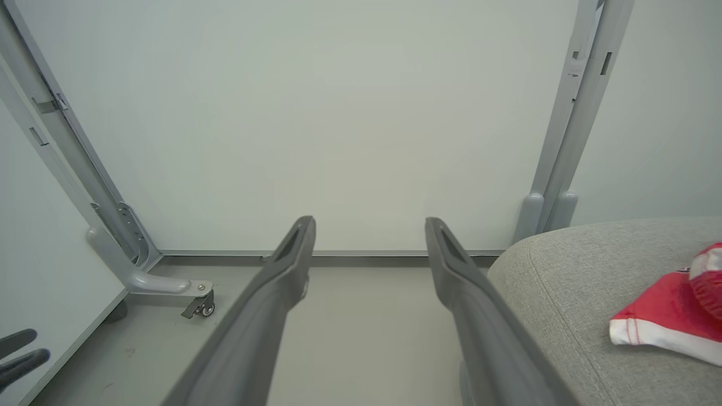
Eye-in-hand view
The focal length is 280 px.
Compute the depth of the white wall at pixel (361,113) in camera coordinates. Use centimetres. 50.9cm.
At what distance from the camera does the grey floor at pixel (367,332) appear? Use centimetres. 59.0cm.
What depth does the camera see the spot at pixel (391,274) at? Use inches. 28.3in.
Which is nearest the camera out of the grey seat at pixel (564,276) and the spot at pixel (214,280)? The grey seat at pixel (564,276).
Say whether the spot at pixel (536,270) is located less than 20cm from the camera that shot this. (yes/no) No.
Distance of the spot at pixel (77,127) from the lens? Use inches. 22.1in.
